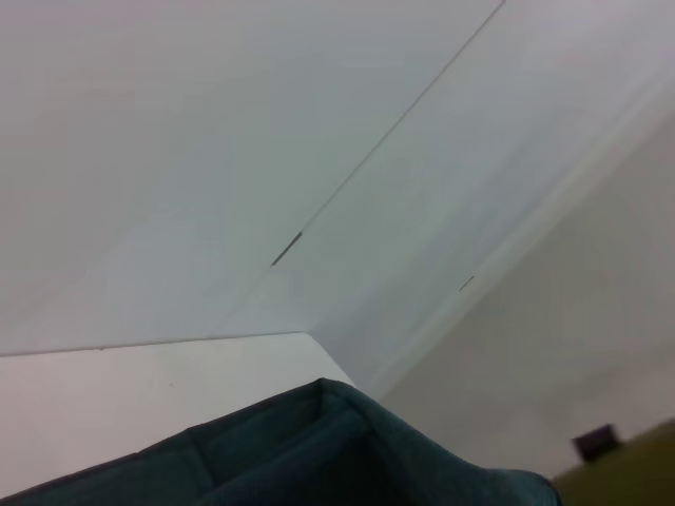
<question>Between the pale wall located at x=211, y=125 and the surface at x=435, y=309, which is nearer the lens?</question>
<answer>The pale wall located at x=211, y=125</answer>
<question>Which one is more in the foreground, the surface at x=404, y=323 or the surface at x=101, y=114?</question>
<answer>The surface at x=101, y=114</answer>
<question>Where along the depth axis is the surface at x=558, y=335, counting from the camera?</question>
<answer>5.4 ft</answer>
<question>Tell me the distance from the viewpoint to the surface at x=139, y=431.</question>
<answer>1.6 ft</answer>
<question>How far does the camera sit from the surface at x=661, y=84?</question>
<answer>3.9 ft</answer>
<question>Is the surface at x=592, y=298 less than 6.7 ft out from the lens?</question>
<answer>Yes</answer>
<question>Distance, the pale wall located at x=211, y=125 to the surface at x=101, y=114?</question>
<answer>0.3 ft</answer>
